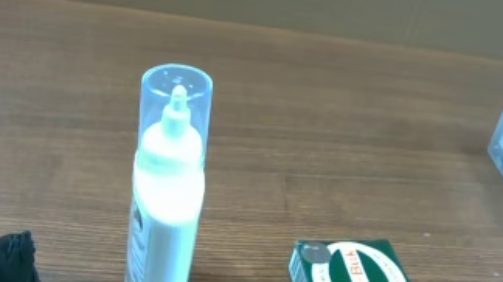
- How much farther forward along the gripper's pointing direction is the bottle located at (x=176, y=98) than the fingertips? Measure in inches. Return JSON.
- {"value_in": 3.9}
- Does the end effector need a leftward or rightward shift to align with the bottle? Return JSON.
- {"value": "left"}
